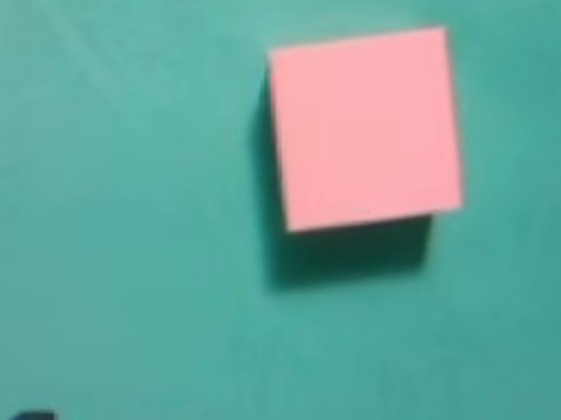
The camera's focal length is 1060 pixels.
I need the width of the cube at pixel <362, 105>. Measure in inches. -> ~1.1 in
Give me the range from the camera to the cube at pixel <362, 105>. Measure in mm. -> ~171 mm
